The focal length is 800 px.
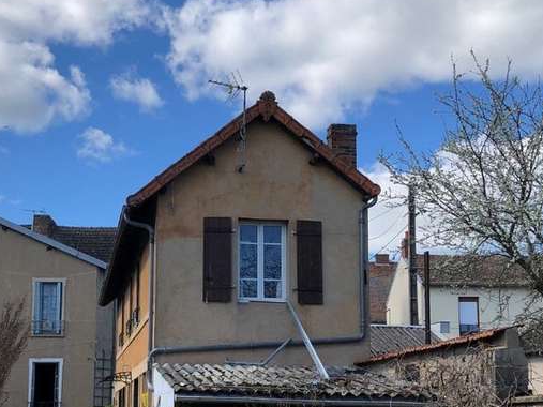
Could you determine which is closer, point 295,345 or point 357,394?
point 357,394

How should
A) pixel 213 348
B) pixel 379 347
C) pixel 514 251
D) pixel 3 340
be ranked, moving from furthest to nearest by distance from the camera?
pixel 379 347 > pixel 3 340 > pixel 213 348 > pixel 514 251

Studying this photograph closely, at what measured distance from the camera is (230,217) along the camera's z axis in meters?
16.1

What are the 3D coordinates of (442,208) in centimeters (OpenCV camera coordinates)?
(264, 10, 1300)

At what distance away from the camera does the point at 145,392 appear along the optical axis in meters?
16.0

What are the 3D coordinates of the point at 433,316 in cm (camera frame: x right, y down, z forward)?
(717, 511, 3673)

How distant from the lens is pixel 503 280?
1330cm

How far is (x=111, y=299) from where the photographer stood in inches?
1010

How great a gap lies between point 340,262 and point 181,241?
3.29 m

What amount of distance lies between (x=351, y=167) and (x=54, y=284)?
602 inches

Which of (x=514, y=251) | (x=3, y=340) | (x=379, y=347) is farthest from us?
(x=379, y=347)

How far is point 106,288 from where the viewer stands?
23.5 metres

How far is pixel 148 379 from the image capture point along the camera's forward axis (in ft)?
50.5

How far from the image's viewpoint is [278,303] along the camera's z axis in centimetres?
1603

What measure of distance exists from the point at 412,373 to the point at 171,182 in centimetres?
580

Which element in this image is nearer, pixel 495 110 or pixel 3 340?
pixel 495 110

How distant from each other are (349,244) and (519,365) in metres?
5.74

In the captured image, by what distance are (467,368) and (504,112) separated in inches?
158

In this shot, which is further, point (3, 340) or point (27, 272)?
point (27, 272)

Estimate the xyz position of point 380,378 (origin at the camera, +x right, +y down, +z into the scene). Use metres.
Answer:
(1.89, 3.07, 14.11)

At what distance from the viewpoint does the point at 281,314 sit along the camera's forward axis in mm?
15992

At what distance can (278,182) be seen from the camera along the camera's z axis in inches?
651

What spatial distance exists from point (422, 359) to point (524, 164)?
143 inches
